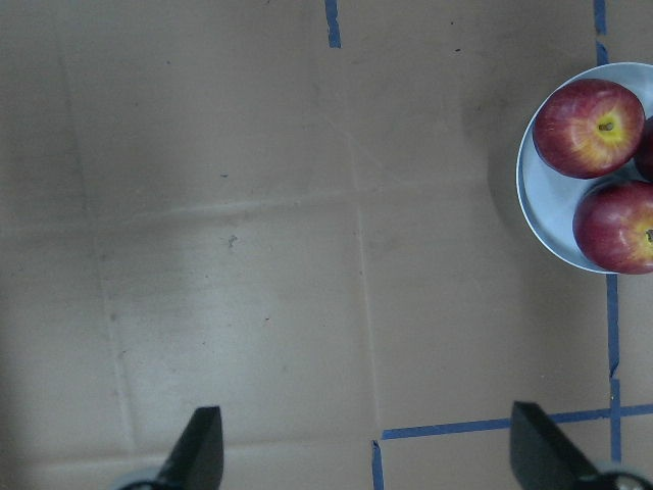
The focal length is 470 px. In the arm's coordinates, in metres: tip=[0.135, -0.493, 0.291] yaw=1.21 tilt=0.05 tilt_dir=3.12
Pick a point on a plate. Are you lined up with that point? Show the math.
Plate: pixel (549, 194)
Where the gripper would land: (349, 289)
Error right in the picture ≈ 0.185 m
Error up in the picture ≈ 0.086 m
Picture right, in the arm's axes = (cos(yaw), sin(yaw)) = (cos(1.21), sin(1.21)) = (0.353, 0.936)
Picture up, in the arm's axes = (-sin(yaw), cos(yaw)) = (-0.936, 0.353)
Move = error right × picture right + error up × picture up = 0.185 × (0.353, 0.936) + 0.086 × (-0.936, 0.353) = (-0.015, 0.204) m
New position = tip + move = (0.135, -0.493) + (-0.015, 0.204) = (0.120, -0.289) m
Length of the move = √((-0.015)² + 0.204²) = 0.205 m
Lined up (within 0.02 m)? 0.205 ≥ 0.02, so no
